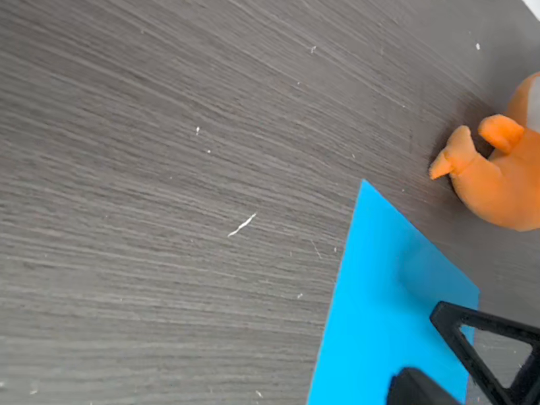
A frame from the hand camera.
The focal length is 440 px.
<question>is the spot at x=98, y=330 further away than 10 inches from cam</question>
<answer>Nope.</answer>
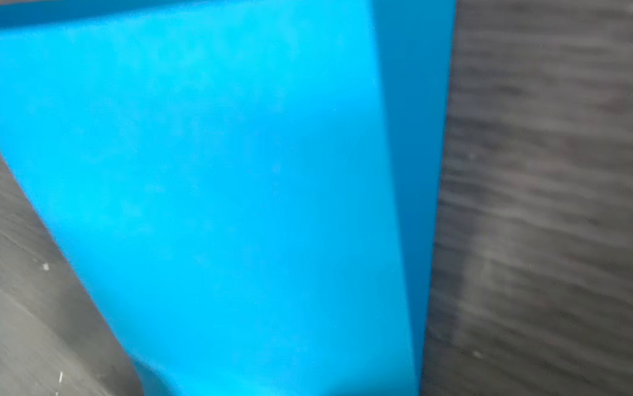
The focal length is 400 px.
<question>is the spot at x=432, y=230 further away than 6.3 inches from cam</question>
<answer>Nope.</answer>
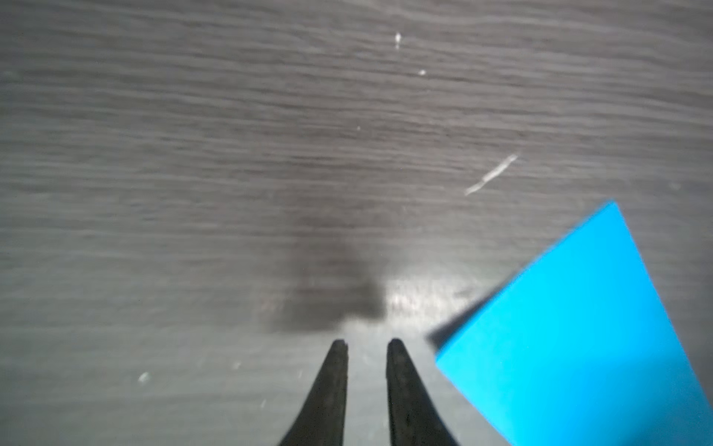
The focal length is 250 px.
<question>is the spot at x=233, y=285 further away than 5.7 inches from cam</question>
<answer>Nope.</answer>
